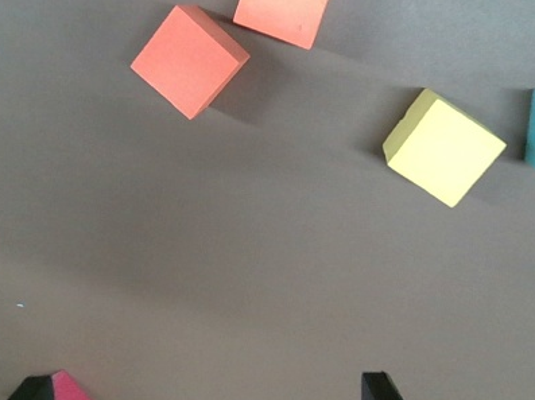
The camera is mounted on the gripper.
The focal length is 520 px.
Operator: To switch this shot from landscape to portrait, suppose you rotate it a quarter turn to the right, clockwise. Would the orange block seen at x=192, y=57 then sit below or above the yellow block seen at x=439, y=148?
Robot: above
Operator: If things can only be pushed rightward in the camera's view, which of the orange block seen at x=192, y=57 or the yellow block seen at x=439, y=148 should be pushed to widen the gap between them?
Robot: the yellow block
